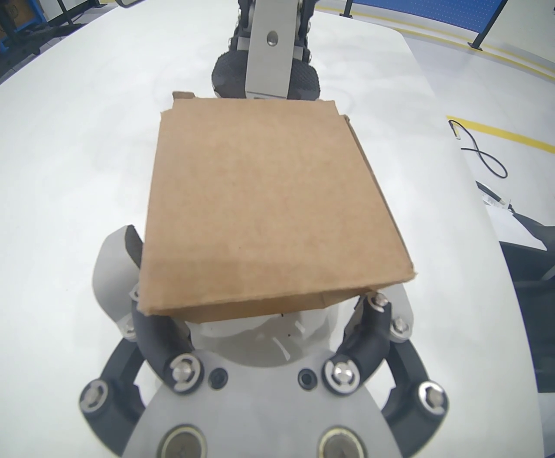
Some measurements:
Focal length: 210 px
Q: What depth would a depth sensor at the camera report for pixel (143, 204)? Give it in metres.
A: roughly 0.158 metres
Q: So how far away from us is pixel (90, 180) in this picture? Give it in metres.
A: roughly 0.165 metres
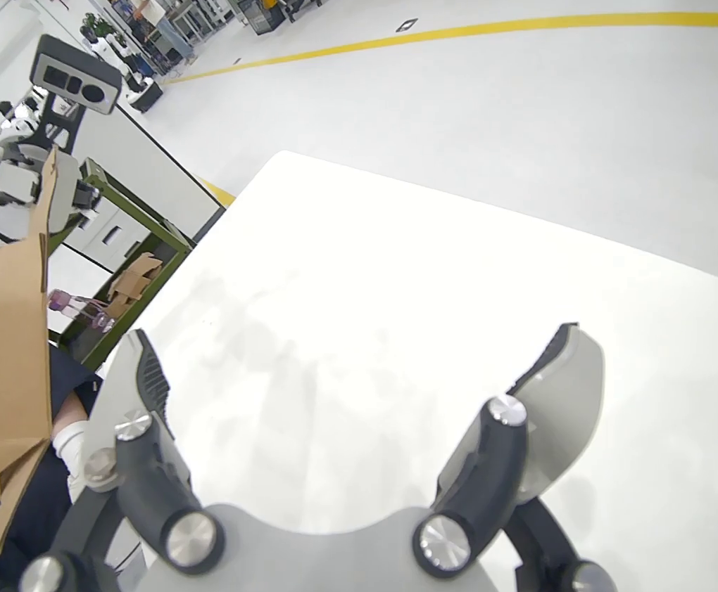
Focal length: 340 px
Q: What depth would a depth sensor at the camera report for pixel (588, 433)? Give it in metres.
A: roughly 0.074 metres
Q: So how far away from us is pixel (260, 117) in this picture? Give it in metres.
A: roughly 2.481 metres
